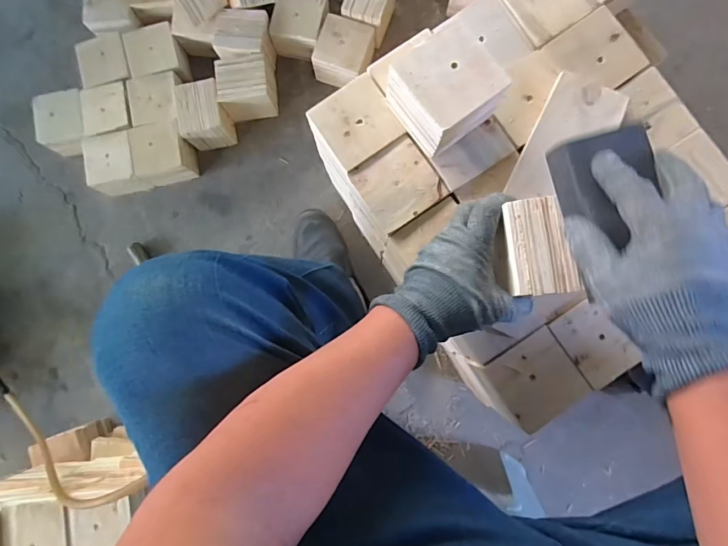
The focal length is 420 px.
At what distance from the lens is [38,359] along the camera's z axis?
860 millimetres

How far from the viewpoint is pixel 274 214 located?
83.5 centimetres

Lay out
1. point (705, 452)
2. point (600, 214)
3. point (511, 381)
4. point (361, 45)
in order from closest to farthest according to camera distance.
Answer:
point (705, 452) → point (600, 214) → point (511, 381) → point (361, 45)

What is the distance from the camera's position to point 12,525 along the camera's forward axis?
542mm

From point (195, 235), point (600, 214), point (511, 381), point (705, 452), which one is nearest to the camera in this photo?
point (705, 452)

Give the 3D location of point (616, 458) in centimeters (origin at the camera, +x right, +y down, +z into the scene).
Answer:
(45.2, 33.2, 77.3)

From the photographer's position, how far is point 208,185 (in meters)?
0.863

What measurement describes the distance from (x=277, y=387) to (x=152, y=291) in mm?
121

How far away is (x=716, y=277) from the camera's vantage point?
0.303 m

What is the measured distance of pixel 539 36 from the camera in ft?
1.706

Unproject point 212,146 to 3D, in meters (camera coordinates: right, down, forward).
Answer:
(-0.309, -0.259, 0.854)

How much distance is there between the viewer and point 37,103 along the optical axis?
83.4 centimetres

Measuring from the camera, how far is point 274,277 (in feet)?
1.333

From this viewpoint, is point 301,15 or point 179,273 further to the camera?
point 301,15

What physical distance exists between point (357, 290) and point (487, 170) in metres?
0.303

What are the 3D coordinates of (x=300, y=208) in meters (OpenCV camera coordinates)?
(-0.125, -0.127, 0.833)

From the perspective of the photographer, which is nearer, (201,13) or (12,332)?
(201,13)

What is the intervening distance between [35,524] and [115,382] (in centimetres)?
42.2

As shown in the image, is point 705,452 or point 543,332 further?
point 543,332

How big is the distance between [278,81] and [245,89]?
10.9cm

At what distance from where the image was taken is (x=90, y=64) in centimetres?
82.3

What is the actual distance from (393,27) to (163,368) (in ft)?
2.715

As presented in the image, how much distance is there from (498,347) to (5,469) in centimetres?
104.1
